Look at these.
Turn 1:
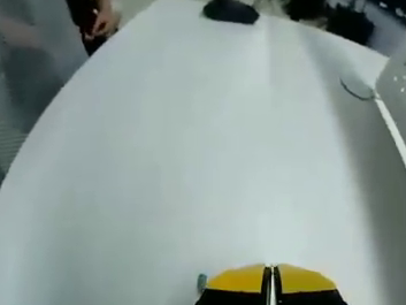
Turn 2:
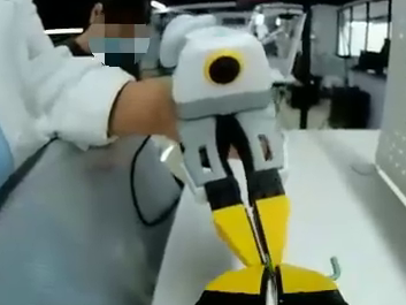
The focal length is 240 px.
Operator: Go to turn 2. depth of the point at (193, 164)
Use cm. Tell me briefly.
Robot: Somewhere near 17.3 cm.
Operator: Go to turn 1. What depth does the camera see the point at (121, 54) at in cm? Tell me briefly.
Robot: About 27.3 cm from the camera.
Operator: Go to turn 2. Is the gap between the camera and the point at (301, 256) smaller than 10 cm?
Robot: No.
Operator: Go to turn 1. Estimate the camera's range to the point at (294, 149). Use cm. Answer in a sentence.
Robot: Its depth is about 20.1 cm.
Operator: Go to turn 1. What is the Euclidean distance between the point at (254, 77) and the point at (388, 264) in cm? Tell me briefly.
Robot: Somewhere around 23.5 cm.
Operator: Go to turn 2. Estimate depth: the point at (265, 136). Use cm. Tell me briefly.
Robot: 17.7 cm.
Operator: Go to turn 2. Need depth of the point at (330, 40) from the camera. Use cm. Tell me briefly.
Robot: Close to 429.1 cm.
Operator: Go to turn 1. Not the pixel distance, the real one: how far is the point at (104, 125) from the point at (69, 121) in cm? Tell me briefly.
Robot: 3.8 cm or so.
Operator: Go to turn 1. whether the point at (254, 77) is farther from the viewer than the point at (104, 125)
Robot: Yes.
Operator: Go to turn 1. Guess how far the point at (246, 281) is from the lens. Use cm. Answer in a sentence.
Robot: Its depth is about 8.6 cm.
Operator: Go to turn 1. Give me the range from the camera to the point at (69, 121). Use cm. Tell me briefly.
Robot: Roughly 19.8 cm from the viewpoint.
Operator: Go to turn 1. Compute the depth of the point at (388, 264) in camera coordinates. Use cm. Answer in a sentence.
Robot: The camera is 13.1 cm from the point at (388, 264).
